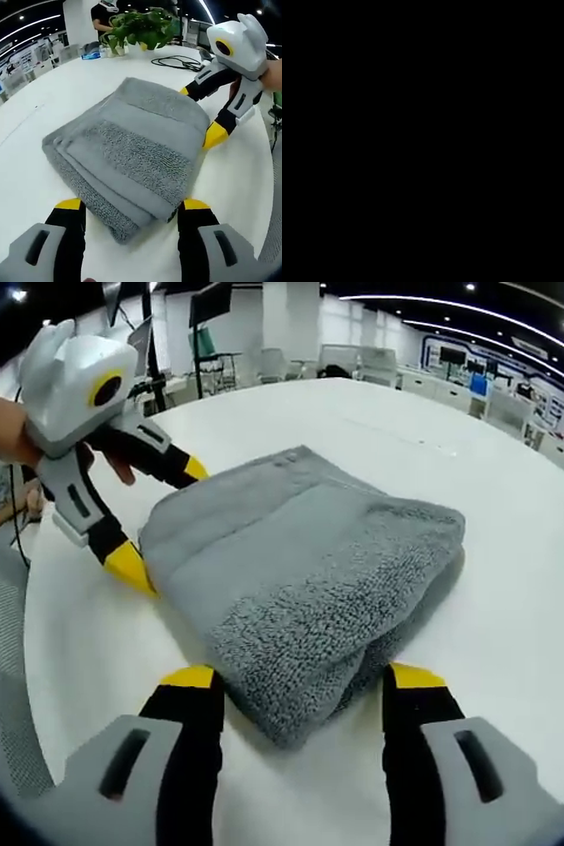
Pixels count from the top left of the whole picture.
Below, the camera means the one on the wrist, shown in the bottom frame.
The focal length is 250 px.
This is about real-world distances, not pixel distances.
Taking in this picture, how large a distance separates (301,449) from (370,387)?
32.65 inches

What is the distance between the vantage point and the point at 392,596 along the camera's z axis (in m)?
0.104

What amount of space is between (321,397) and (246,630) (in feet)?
2.247

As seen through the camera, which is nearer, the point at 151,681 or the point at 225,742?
the point at 225,742

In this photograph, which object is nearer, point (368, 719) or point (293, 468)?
point (368, 719)

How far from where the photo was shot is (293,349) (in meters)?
3.135

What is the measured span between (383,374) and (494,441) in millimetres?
2469

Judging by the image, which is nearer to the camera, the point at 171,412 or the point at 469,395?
the point at 171,412

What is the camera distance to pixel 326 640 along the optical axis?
9.6 centimetres

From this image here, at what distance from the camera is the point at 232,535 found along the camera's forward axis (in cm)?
15.9

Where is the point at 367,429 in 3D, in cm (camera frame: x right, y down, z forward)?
(14.9, -23.9, 37.8)

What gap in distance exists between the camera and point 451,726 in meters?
0.049

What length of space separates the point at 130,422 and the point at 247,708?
0.228m

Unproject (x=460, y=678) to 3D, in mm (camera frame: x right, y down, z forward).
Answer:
(107, 71, 111)

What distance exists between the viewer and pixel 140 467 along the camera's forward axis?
0.193m

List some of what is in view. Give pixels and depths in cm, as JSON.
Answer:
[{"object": "towel", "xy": [307, 564], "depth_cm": 13.1}]

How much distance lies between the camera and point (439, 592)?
0.154 metres

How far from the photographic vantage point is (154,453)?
0.606 ft
